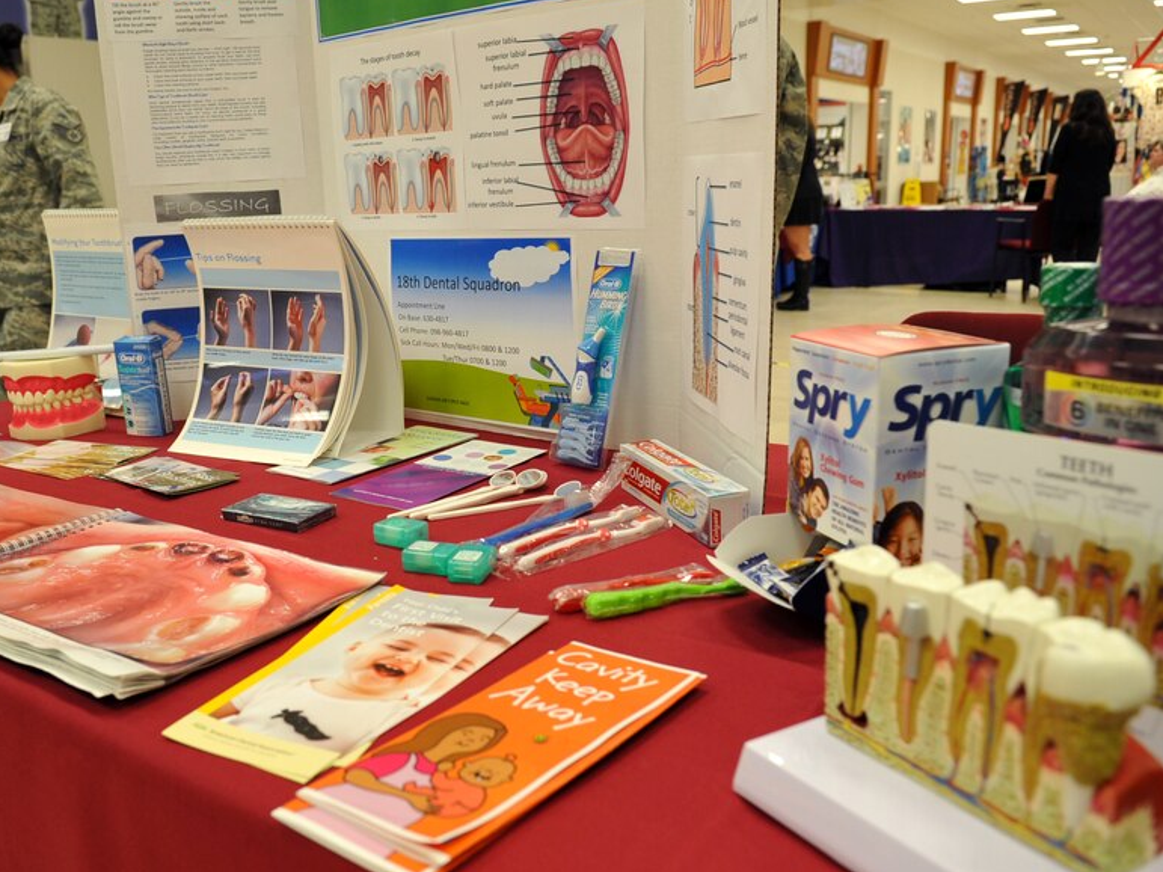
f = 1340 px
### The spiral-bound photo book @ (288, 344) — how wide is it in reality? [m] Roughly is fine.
0.24

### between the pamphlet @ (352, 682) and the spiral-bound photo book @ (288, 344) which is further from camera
spiral-bound photo book

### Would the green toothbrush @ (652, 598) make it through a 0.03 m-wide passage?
Yes.

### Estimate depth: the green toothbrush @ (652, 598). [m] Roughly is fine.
0.86

